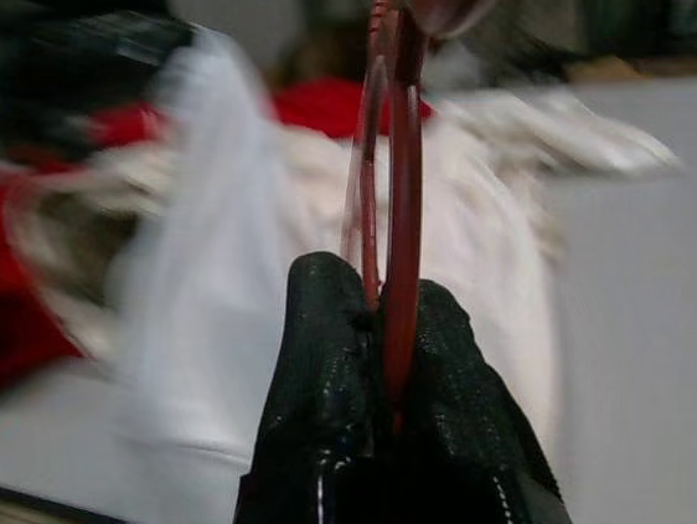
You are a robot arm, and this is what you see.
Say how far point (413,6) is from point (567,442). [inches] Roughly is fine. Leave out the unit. 8
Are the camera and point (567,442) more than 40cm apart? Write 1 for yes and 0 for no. 0
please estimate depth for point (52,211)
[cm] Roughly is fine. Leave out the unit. 30
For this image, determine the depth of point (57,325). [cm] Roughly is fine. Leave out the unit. 29
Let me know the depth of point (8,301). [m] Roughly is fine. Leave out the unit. 0.29
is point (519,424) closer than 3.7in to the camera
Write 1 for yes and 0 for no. 1
